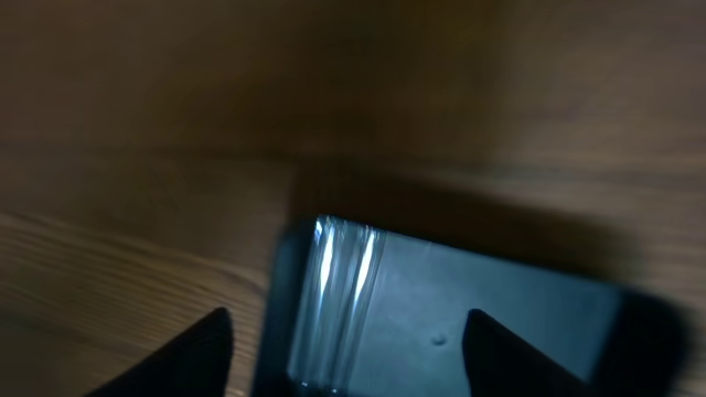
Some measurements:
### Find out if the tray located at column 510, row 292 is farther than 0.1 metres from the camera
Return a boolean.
true

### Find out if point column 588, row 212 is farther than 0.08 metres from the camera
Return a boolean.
true

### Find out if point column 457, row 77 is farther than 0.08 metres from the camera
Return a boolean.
true

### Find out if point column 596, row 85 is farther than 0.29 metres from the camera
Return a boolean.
false

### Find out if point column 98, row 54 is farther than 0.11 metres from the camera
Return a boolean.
true

